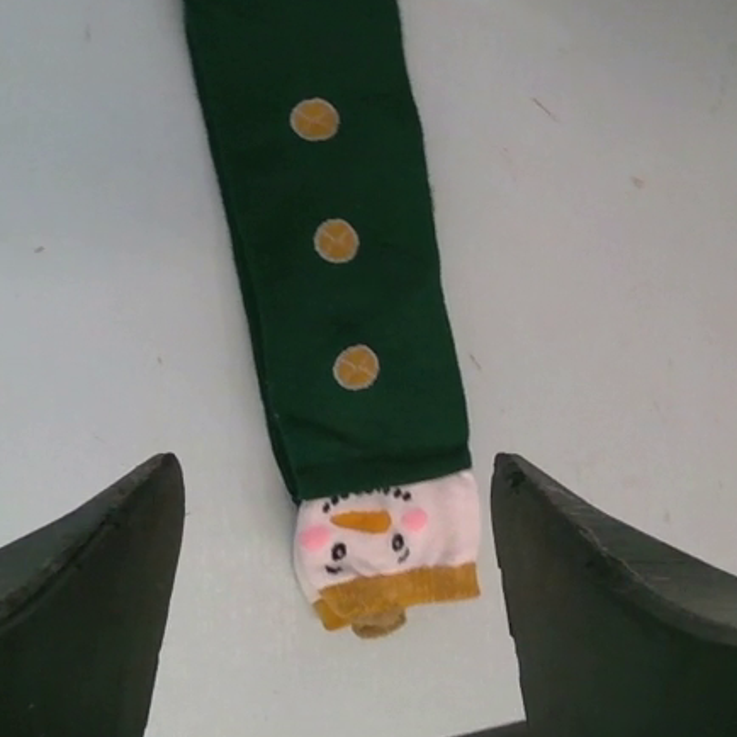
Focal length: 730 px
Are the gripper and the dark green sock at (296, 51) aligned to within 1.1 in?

Yes

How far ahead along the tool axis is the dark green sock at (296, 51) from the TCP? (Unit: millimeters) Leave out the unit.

181

